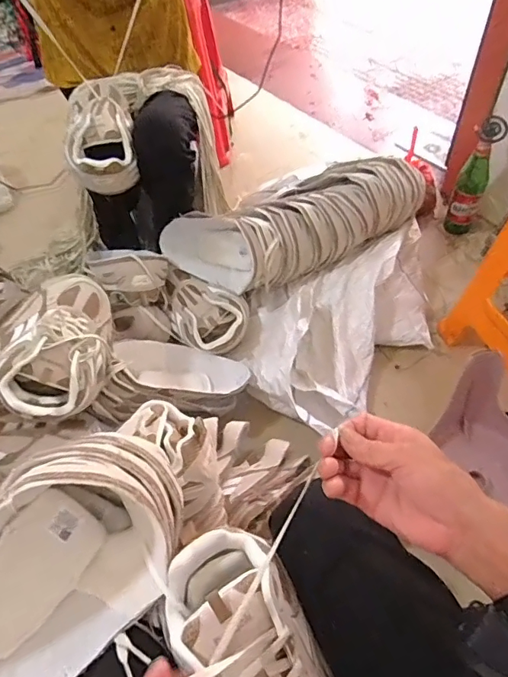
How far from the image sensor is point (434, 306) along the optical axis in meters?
1.189

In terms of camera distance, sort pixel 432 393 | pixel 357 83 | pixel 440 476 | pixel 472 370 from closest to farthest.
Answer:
1. pixel 440 476
2. pixel 472 370
3. pixel 432 393
4. pixel 357 83

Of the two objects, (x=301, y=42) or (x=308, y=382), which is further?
(x=301, y=42)

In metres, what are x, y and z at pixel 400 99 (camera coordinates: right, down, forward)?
(0.572, -0.932, 1.847)

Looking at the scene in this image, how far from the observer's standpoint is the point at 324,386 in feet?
3.189

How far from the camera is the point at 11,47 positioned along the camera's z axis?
2197mm

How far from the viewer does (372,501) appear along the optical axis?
35.3 centimetres

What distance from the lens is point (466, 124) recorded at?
4.175 ft

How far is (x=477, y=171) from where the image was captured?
119.5 cm

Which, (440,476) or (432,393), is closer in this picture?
(440,476)

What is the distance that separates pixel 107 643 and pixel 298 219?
83.4 centimetres

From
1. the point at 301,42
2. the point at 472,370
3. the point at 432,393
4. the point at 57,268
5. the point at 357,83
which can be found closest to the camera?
the point at 472,370

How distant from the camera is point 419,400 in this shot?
1.013 metres

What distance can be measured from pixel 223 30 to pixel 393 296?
1.746m

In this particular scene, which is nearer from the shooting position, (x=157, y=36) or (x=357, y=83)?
(x=157, y=36)

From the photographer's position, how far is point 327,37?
93.34 inches

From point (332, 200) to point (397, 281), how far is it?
0.784 ft

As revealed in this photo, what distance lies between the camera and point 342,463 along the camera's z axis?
0.370 m

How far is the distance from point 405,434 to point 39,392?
1.989ft

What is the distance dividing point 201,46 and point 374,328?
990mm

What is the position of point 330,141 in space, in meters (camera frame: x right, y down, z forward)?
(0.255, -0.655, 1.575)

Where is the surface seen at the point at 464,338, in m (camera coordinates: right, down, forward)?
(0.465, -0.001, 1.048)

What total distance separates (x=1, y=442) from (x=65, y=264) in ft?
2.181
